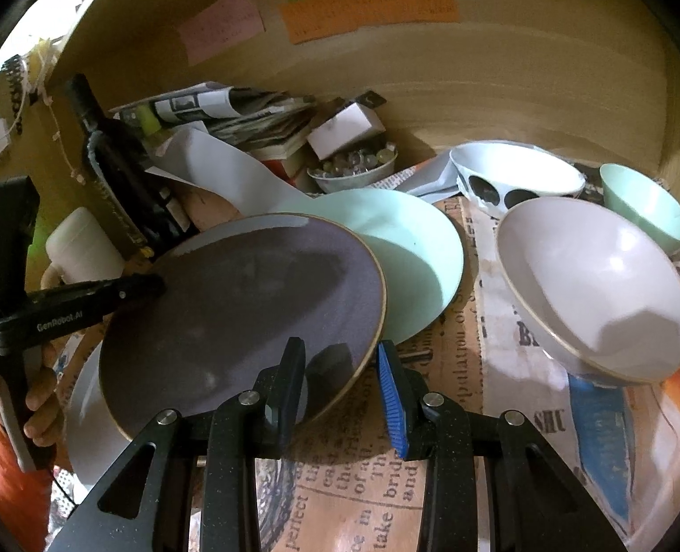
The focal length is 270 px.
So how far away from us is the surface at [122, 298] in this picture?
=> 143 millimeters
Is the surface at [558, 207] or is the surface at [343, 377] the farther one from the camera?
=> the surface at [558, 207]
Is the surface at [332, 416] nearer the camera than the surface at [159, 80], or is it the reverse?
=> the surface at [332, 416]
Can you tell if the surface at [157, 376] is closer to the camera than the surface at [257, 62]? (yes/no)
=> yes
